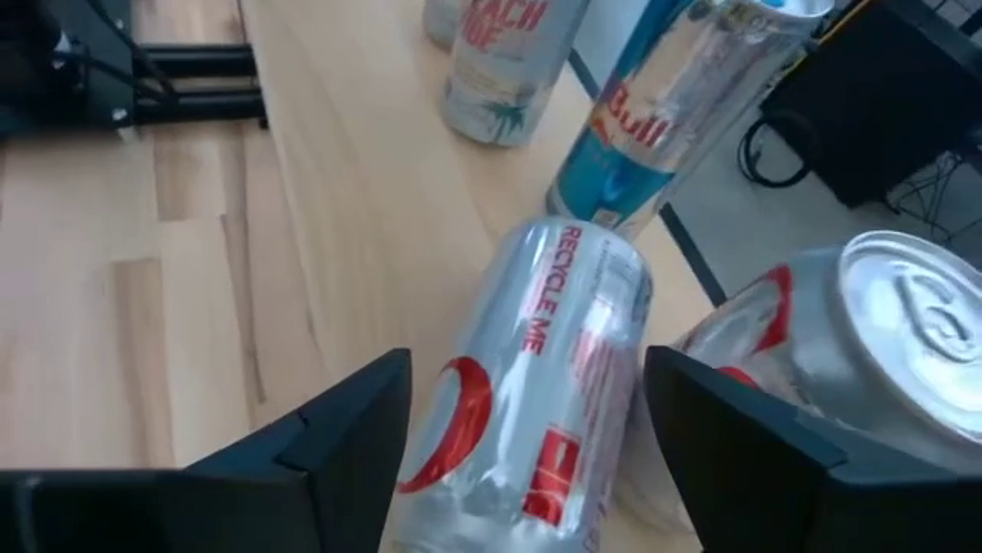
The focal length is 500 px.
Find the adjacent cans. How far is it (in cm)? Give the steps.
Pixel: (675, 108)
Opposite edges: (625, 46), (721, 134)
Apparent size = √((721 − 625)² + (134 − 46)²) = 130 px
Actual size ≈ 5.1 cm
Distance = focal length × actual size / apparent size = 500 × 5.1 / 130 = 19.6 cm
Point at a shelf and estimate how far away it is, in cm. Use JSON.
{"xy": [330, 185], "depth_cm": 24.4}
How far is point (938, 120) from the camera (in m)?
1.639
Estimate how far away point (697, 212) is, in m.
1.723
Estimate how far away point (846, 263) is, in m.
0.119
